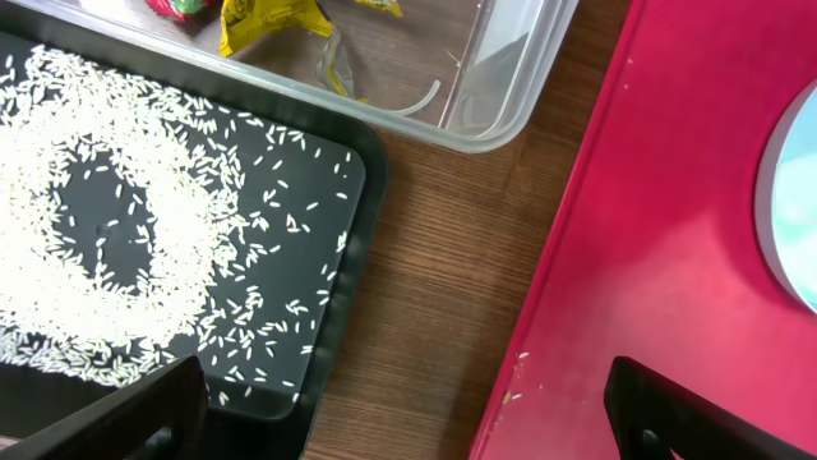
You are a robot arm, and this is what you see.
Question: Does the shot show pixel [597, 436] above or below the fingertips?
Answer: below

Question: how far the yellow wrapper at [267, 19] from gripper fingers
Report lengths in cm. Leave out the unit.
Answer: 16.9

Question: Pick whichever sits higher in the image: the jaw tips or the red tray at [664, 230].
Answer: the red tray at [664, 230]

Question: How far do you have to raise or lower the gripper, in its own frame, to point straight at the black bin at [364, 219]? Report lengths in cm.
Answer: down by 2.2

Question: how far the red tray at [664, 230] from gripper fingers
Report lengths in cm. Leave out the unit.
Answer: 23.0

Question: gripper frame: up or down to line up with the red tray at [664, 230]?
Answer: down

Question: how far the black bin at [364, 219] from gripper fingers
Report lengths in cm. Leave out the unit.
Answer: 14.2

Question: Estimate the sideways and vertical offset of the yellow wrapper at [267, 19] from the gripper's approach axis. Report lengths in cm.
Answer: left by 6.3; up by 7.6

